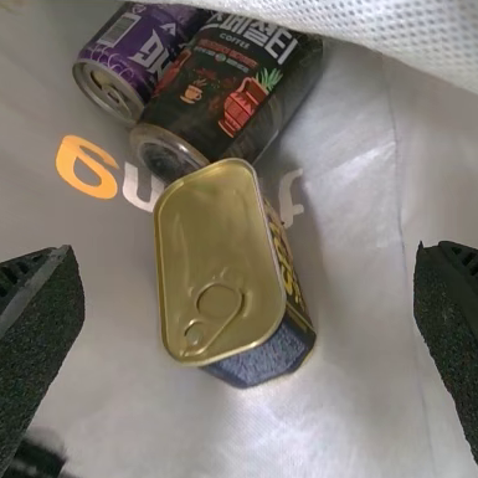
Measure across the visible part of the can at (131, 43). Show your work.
Physical span ≈ 4.1 cm
Opposite edges: (105, 25), (165, 67)
Span in the image = √((165 − 105)² + (67 − 25)²) = 73 px
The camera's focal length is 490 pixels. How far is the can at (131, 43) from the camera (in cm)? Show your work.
Depth = focal length × physical span ÷ span in the image = 490 × 4.1 ÷ 73 = 27.5 cm
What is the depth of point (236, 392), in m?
0.244
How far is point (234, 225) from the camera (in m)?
0.224
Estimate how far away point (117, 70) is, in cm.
26.6
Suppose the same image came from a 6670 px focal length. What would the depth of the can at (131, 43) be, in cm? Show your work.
Depth = focal length × physical span ÷ span in the image = 6670 × 4.1 ÷ 73 = 374.6 cm
